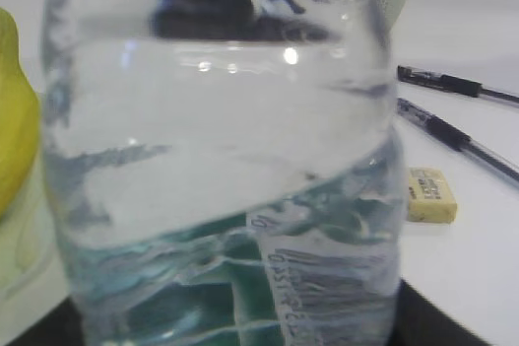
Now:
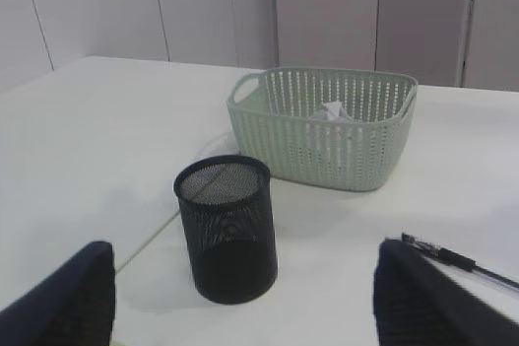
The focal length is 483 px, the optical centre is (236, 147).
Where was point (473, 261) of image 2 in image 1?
[479, 84]
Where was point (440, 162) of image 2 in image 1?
[437, 21]
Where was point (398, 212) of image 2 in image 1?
[391, 53]
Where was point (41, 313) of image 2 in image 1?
on the gripper
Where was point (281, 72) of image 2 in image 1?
out of view
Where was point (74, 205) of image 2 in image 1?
hidden
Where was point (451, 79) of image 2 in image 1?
hidden
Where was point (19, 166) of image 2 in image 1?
out of view
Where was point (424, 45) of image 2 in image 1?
out of view
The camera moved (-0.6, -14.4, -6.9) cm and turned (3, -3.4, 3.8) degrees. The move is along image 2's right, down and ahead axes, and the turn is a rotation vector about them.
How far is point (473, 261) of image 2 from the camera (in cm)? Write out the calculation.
In image 1: (479, 84)
Lens distortion: small
With the camera's turn undone = (479, 84) rotated by (-3, 3.4, -3.8) degrees = (510, 91)
Shift in y = 91 - 261 = -170 px
Pixels from centre = 91 - 147 = -56 px
Depth = (focal length · move down - pixels from centre · move ahead) / shift = (483 · (-14.4) - (-56) · (-6.9)) / (-170) = (-6955.2 - 386.4) / (-170) = -7341.6 / (-170) = 43.2 cm
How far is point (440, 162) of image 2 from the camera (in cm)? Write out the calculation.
In image 1: (437, 21)
Lens distortion: small
With the camera's turn undone = (437, 21) rotated by (-3, 3.4, -3.8) degrees = (460, 31)
Shift in y = 31 - 162 = -131 px
Pixels from centre = 31 - 147 = -116 px
Depth = (focal length · move down - pixels from centre · move ahead) / shift = (483 · (-14.4) - (-116) · (-6.9)) / (-131) = (-6955.2 - 800.4) / (-131) = -7755.6 / (-131) = 59.2 cm
